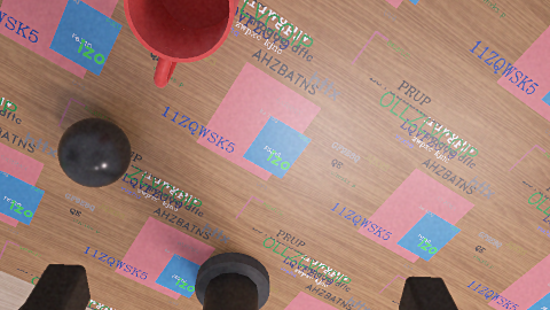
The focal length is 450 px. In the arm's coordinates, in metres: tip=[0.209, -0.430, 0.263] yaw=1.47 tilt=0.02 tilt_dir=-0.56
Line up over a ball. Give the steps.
Ball: at (94, 153)
Spot straight below the gripper: (259, 17)
Offset right in the picture ~ -0.142 m
Offset up in the picture ~ -0.110 m
Picture right, in the arm's axes = (cos(yaw), sin(yaw)) = (cos(1.47), sin(1.47)) = (0.101, 0.995)
Picture up, in the arm's axes = (-sin(yaw), cos(yaw)) = (-0.995, 0.101)
Move = offset right * picture right + offset up * picture up = -0.142 * (0.101, 0.995) + (-0.110) * (-0.995, 0.101) = (0.095, -0.152) m
Target = tip + move = (0.209, -0.430) + (0.095, -0.152) = (0.304, -0.582) m
Length of the move = sqrt(0.095**2 + (-0.152)**2) = 0.179 m
Lined up before moving (within 0.02 m)? 0.179 >= 0.02, so no
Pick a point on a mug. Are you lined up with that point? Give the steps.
Mug: at (181, 6)
Spot straight below the gripper: (259, 17)
Offset right in the picture ~ -0.068 m
Offset up in the picture ~ 0.007 m
Picture right, in the arm's axes = (cos(yaw), sin(yaw)) = (cos(1.47), sin(1.47)) = (0.101, 0.995)
Picture up, in the arm's axes = (-sin(yaw), cos(yaw)) = (-0.995, 0.101)
Move = offset right * picture right + offset up * picture up = -0.068 * (0.101, 0.995) + 0.007 * (-0.995, 0.101) = (-0.014, -0.067) m
Target = tip + move = (0.209, -0.430) + (-0.014, -0.067) = (0.195, -0.497) m
Length of the move = sqrt((-0.014)**2 + (-0.067)**2) = 0.068 m
Lined up (within 0.02 m)? 0.068 >= 0.02, so no
